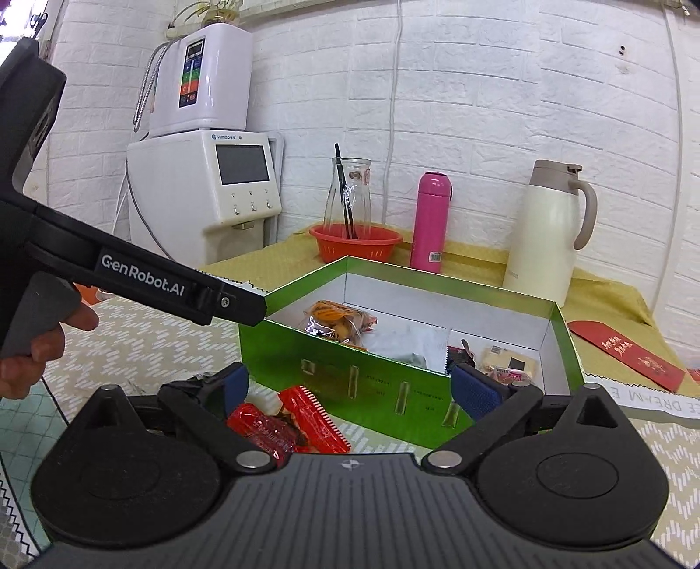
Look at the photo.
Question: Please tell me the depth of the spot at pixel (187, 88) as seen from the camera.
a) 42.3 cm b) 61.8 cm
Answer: b) 61.8 cm

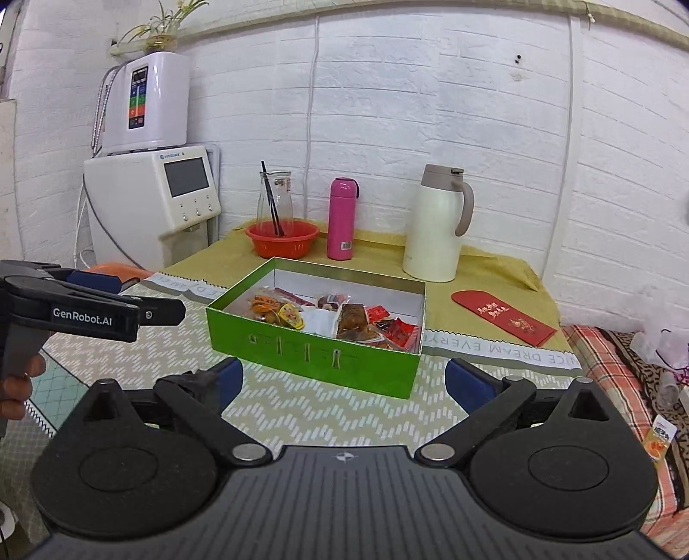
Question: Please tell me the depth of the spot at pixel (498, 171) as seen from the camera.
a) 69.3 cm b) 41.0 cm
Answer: a) 69.3 cm

